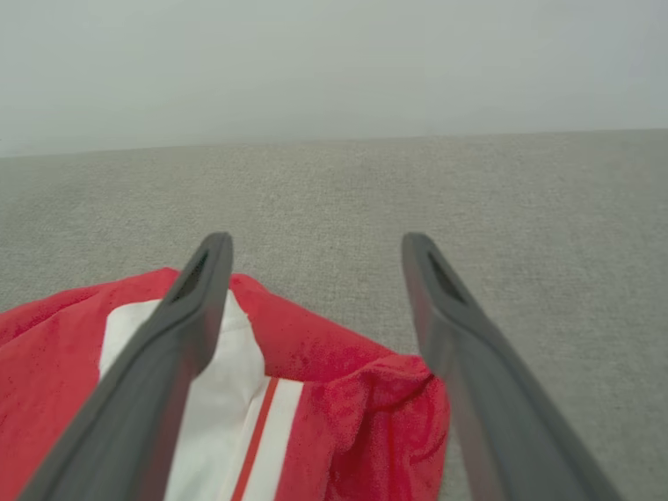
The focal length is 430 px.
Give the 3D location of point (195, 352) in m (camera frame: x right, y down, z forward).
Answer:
(-0.027, 0.020, 0.084)

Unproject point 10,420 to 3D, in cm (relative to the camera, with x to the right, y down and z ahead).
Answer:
(-17.0, 9.0, 21.8)

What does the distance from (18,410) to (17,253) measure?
0.174 metres

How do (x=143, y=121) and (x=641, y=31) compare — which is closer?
(x=641, y=31)

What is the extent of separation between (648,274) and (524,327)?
9.2cm

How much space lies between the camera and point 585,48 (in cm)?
52.3

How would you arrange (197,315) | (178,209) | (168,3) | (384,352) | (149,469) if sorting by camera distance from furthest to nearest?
(168,3)
(178,209)
(384,352)
(197,315)
(149,469)

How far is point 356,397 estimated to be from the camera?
191 millimetres

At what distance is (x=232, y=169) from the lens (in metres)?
0.415

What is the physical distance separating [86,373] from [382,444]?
16.0 cm

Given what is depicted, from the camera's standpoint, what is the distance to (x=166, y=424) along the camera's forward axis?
0.069 m

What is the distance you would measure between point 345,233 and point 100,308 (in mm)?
168

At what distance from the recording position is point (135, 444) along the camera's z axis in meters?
0.062

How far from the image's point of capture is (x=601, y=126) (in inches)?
23.03

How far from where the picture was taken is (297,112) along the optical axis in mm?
628

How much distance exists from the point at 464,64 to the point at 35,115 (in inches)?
27.50

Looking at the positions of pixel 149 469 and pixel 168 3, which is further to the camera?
pixel 168 3

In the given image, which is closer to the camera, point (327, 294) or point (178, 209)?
point (327, 294)

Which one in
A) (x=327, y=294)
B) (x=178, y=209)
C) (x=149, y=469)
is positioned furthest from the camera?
(x=178, y=209)

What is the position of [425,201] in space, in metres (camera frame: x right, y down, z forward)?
(0.071, -0.039, 0.339)

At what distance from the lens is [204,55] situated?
0.583 m

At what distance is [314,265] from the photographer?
295 millimetres

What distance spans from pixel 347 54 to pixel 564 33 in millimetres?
268
